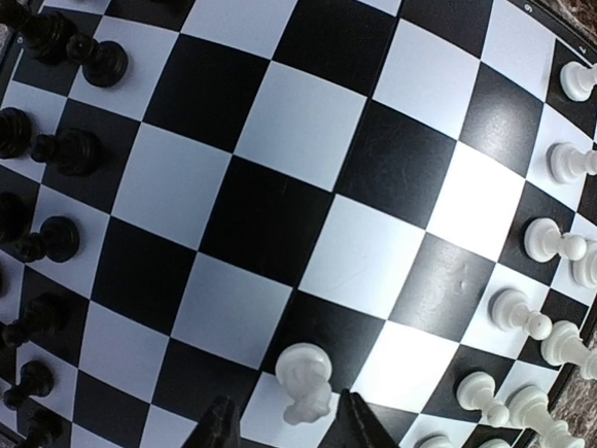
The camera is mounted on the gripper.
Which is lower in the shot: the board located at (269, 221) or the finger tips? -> The finger tips
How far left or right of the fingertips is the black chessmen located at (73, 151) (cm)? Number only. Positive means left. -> 6.7
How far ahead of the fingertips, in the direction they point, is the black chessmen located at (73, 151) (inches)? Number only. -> 1.3
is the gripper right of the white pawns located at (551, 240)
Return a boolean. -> False
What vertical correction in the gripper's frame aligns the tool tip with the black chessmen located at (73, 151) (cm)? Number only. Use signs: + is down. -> -6.8
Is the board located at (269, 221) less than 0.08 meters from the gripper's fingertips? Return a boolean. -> True
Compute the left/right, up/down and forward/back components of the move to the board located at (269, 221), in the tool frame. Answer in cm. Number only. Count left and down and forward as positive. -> [0.6, -4.4, 3.4]
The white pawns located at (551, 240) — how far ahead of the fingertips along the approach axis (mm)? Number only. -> 25
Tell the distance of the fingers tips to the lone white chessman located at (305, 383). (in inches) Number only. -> 0.4
